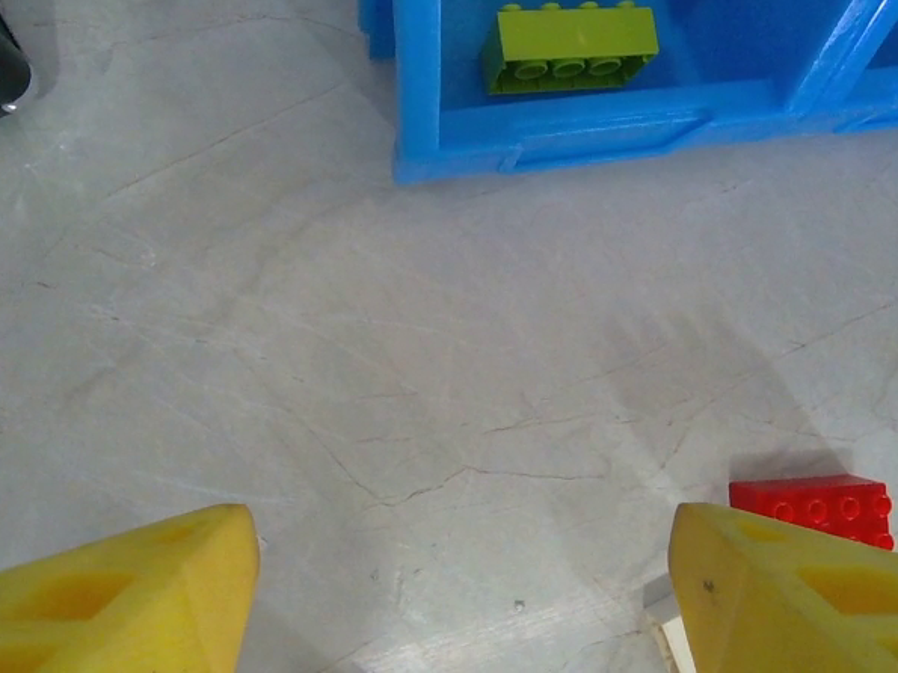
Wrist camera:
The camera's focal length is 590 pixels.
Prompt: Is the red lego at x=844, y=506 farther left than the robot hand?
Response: No.

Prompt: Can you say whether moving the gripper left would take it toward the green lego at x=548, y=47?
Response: No.

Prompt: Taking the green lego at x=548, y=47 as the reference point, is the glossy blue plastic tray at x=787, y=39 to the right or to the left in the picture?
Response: right

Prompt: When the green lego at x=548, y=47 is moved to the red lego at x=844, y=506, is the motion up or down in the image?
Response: down

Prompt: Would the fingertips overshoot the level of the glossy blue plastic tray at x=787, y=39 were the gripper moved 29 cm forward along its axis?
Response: Yes.

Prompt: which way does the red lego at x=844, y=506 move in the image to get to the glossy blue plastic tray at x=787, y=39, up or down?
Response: up

